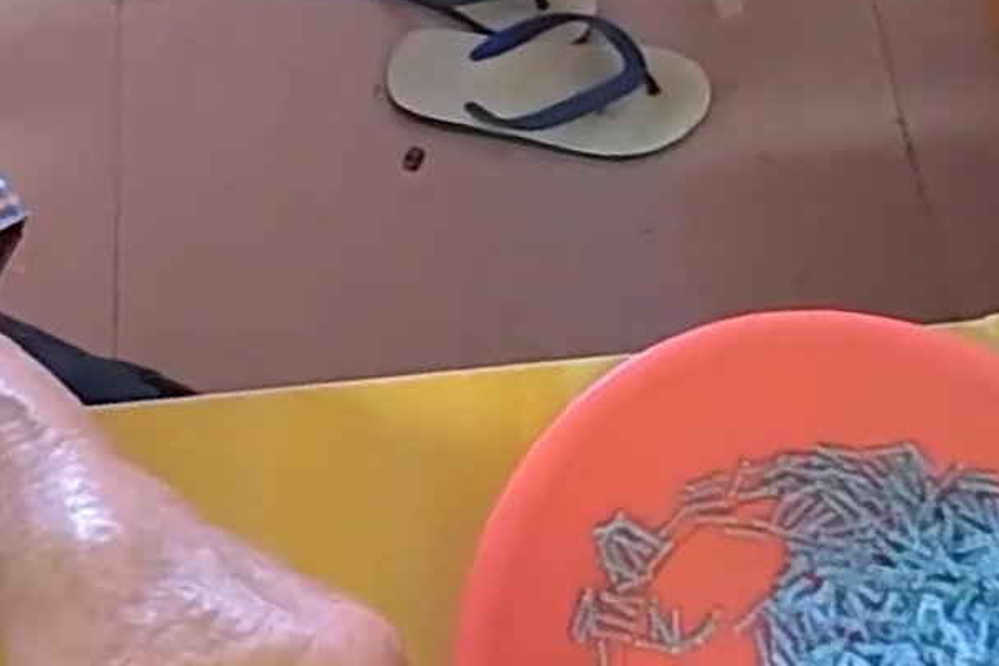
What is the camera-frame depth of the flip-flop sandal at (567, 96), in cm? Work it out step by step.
Edge pixels: (398, 43), (709, 112)
Real span across the line of sight ≈ 24.3 cm
Span in pixels = √((709 - 398)² + (112 - 43)²) = 319 px
Focal length ≈ 1240 px
Distance = focal length × real span / span in pixels = 1240 × 24.3 / 319 = 94.5 cm
